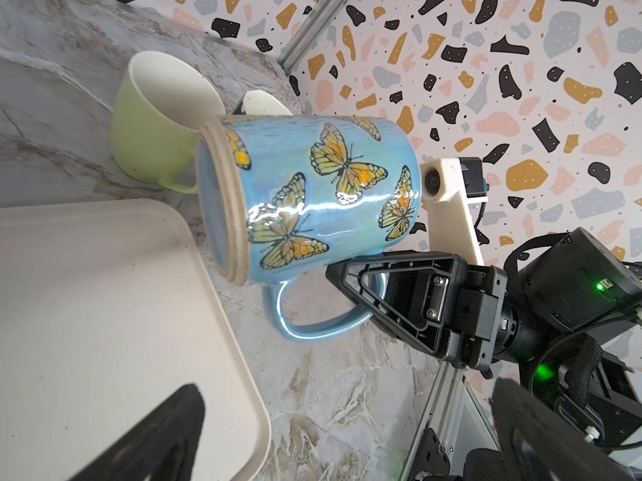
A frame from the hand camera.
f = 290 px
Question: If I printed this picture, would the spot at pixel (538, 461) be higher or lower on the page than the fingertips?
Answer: lower

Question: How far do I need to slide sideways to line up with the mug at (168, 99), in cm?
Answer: 18.3 centimeters left

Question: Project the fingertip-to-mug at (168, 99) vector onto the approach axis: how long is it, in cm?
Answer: 25.8 centimeters

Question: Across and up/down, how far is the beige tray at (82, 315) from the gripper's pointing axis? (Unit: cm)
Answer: 21.1 centimeters left, 7.1 centimeters down

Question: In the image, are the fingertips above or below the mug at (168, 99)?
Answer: below

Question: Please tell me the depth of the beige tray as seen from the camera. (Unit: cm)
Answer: 23.0 centimeters

